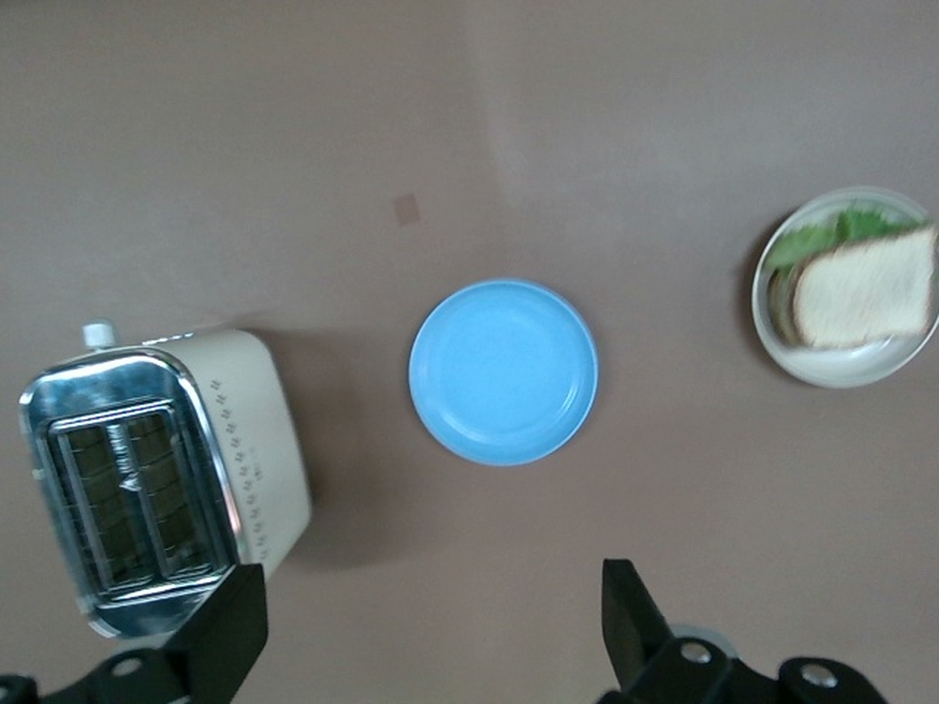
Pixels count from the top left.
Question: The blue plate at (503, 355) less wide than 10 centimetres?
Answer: no

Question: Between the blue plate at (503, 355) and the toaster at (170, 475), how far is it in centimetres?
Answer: 33.7

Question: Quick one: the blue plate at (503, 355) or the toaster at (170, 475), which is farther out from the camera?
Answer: blue plate

